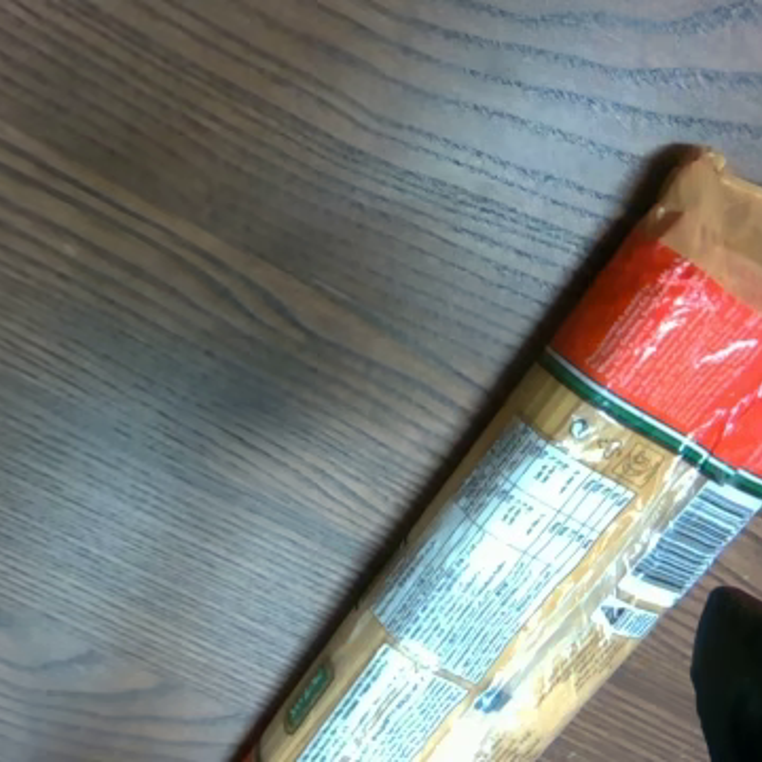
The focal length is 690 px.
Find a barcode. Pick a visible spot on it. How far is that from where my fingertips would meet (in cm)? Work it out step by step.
Where the fingertips would meet: at (311, 625), depth ~ 9.5 cm
Barcode: at (710, 521), depth ~ 20.2 cm
Ahead = object depth - fingertip depth = 20.2 - 9.5 = 10.7 cm
Right of the fingertips ~ 11.7 cm
Down from the fingertips ~ 0.7 cm
Distance = sqrt(ahead**2 + right**2 + down**2) = sqrt(10.7**2 + 11.7**2 + 0.7**2) = 15.9 cm
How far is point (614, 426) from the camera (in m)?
0.190
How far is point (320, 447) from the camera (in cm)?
22.9
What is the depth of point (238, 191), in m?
0.201
